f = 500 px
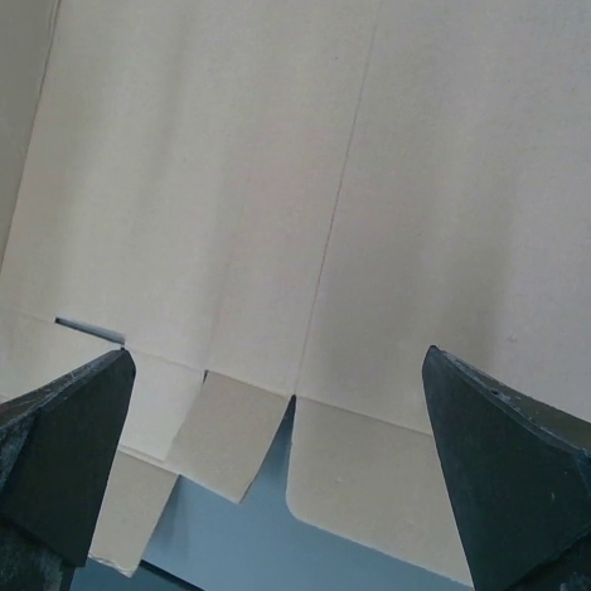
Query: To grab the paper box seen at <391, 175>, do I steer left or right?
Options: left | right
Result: right
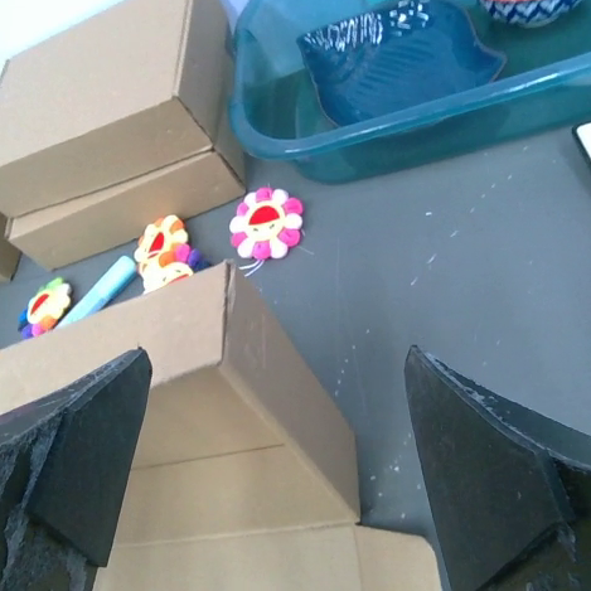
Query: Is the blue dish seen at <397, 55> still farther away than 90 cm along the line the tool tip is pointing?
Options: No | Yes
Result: No
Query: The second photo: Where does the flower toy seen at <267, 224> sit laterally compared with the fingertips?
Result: Left by 1.5 cm.
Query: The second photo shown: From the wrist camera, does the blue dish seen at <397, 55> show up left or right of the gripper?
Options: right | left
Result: right
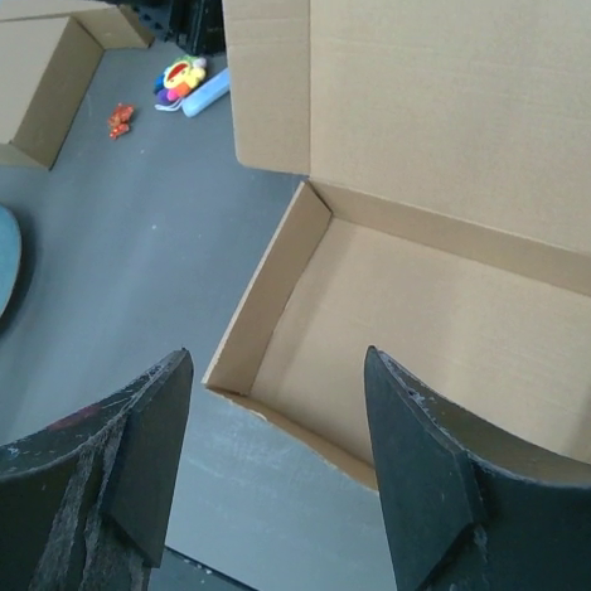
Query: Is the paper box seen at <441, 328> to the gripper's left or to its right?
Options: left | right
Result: right
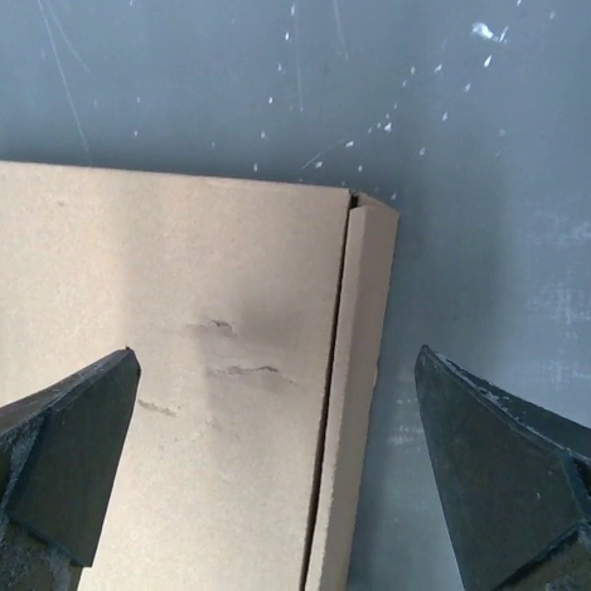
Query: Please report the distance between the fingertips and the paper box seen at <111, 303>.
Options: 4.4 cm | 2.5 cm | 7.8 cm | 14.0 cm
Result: 7.8 cm
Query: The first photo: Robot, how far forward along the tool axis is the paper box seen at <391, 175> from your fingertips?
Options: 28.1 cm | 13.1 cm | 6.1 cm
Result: 13.1 cm
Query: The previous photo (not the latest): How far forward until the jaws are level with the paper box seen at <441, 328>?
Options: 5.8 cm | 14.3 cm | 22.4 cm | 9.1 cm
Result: 14.3 cm
